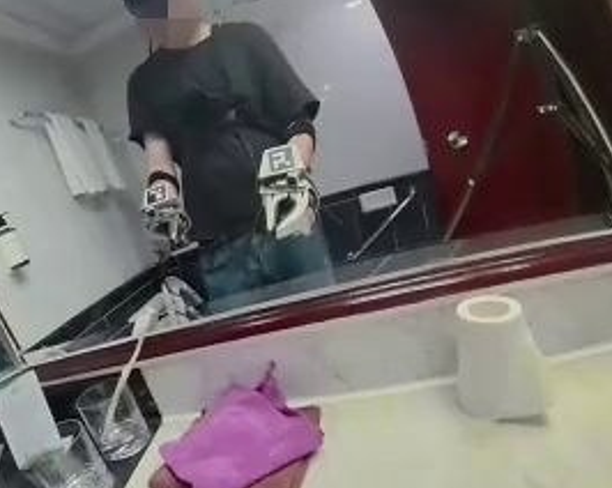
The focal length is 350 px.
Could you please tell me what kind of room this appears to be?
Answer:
It appears to be a bathroom.
Depth to the point at (x=127, y=376), please. No need to be exact.
Answer:
41 centimeters from the camera.
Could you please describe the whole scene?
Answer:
A purple cloth and a white paper roll rest on a pale countertop, with clear glasses on a dark surface at the left. Above them, a mirror with a dark red frame reflects a person in a dark T-shirt holding white gripper devices. A white towel on a rail and a dark red door can also be seen in the reflection.
The point at (x=125, y=277) and the point at (x=231, y=134): which one is nearer to the camera?
Answer:
the point at (x=231, y=134)
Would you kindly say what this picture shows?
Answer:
It shows a bathroom counter with a purple cloth, a white paper roll and clear glasses, below a mirror reflecting a person with a gripper in each hand.
